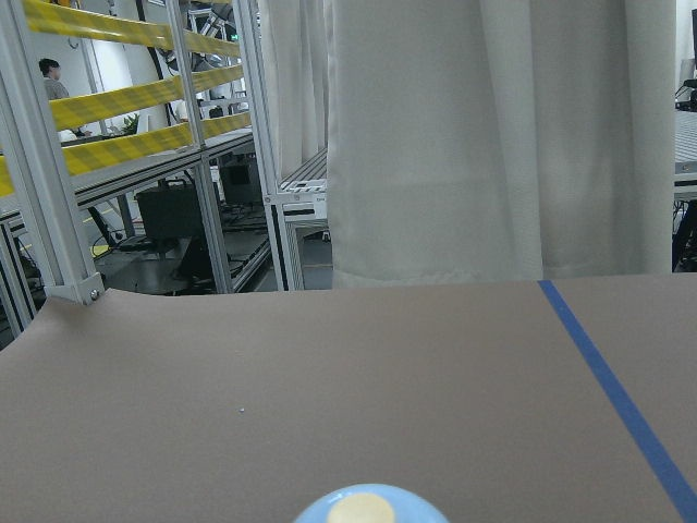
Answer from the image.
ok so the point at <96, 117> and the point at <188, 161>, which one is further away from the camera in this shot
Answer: The point at <188, 161> lies farther out.
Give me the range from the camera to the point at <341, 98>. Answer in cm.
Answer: The point at <341, 98> sits about 91.7cm away.
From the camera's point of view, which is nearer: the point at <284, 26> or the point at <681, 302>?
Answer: The point at <681, 302> is in front.
